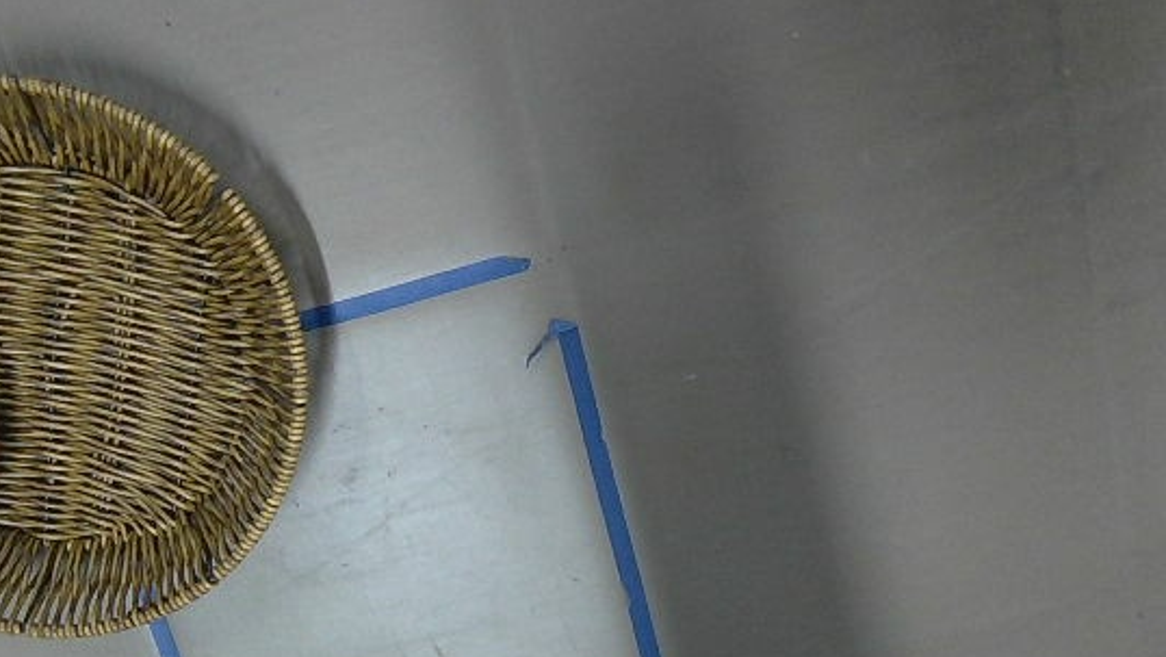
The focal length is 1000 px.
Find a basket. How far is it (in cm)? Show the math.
Pixel: (11, 233)
Edge pixels: (43, 81), (43, 634)
Size in pixels = 634 - 81 = 553 px
Actual size: about 24.9 cm
Distance from the camera = focal length * actual size / size in pixels = 1000 * 24.9 / 553 = 45.0 cm
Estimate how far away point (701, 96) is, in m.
0.44
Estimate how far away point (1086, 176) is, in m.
0.45
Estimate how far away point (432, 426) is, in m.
0.48
